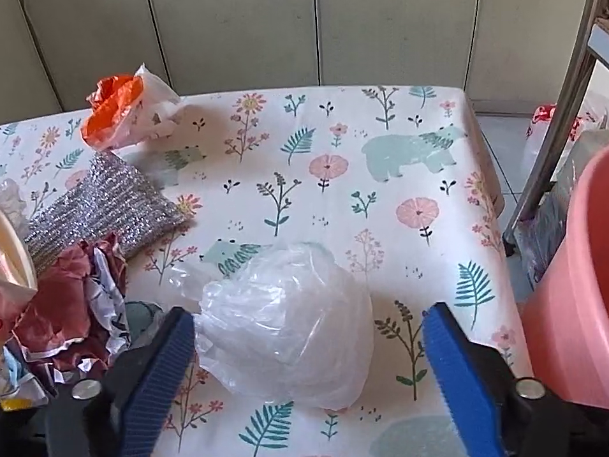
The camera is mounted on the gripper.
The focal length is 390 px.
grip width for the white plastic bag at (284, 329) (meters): 0.06
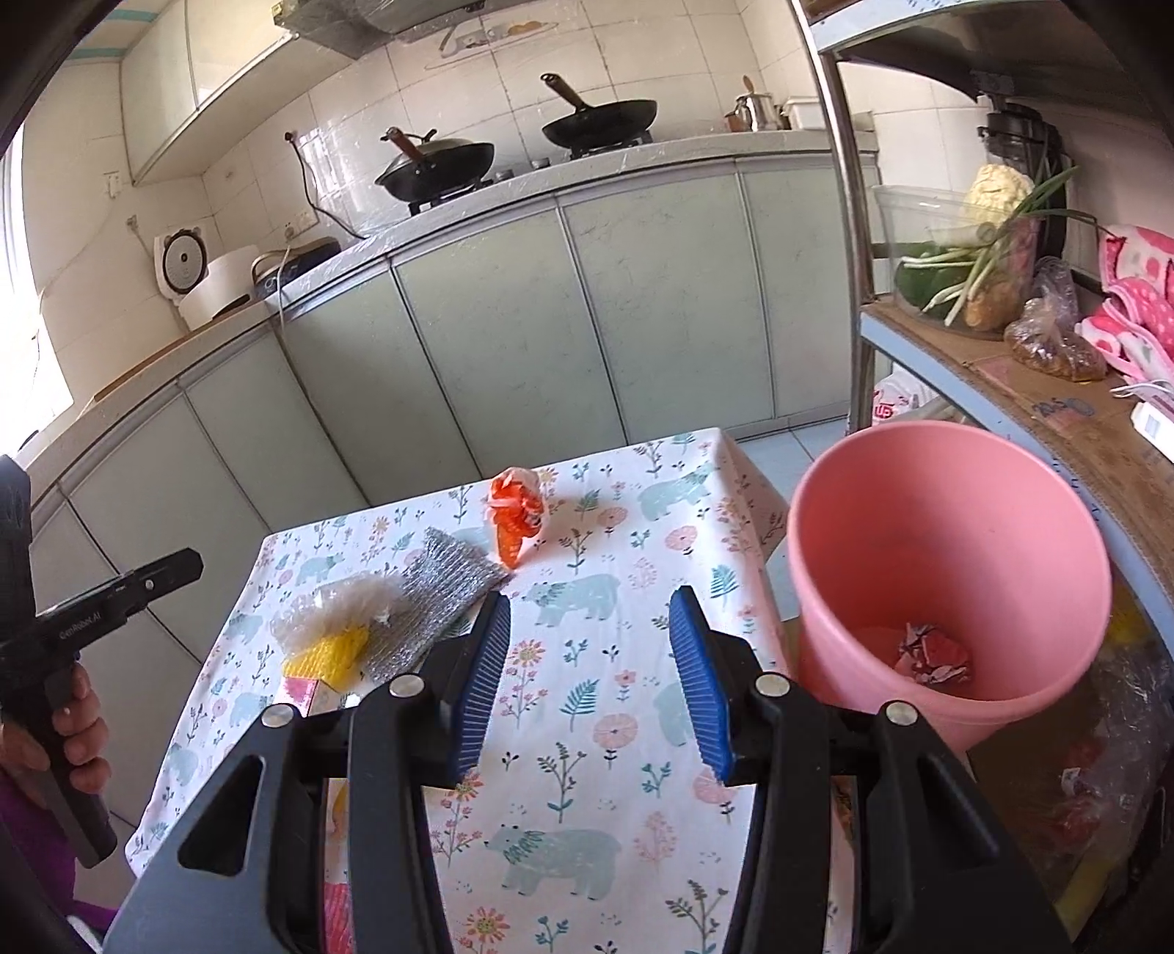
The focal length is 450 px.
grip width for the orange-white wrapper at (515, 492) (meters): 0.04
